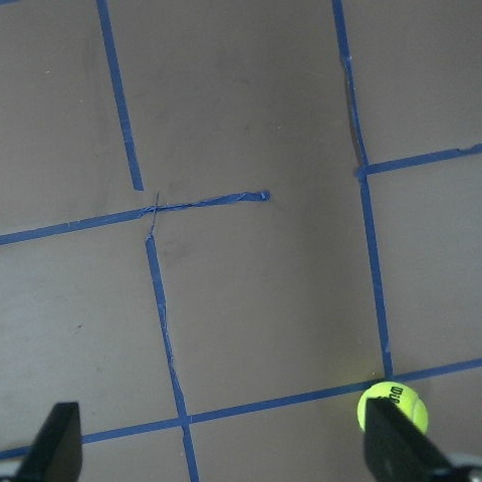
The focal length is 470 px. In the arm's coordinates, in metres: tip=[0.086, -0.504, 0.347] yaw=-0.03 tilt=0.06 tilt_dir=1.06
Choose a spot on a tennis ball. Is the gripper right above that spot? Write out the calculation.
Tennis ball: pixel (402, 396)
Going straight down, the gripper lands at: (189, 280)
Offset right in the image ≈ 0.219 m
Offset up in the image ≈ -0.123 m
Image right, in the arm's axes = (cos(yaw), sin(yaw)) = (cos(-0.03), sin(-0.03)) = (1.000, -0.030)
Image up, in the arm's axes = (-sin(yaw), cos(yaw)) = (0.030, 1.000)
Move = offset right · image right + offset up · image up = 0.219 · (1.000, -0.030) + (-0.123) · (0.030, 1.000) = (0.215, -0.130) m
New position = tip + move = (0.086, -0.504) + (0.215, -0.130) = (0.301, -0.634) m
Distance to move = √(0.215² + (-0.130)²) = 0.251 m
Lined up (within 0.02 m)? 0.251 ≥ 0.02, so no
